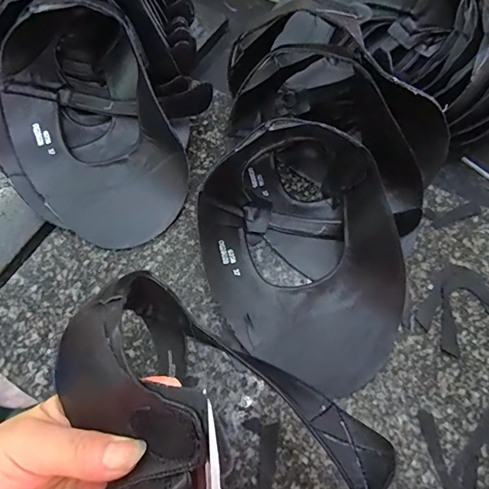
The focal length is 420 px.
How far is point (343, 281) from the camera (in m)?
0.30
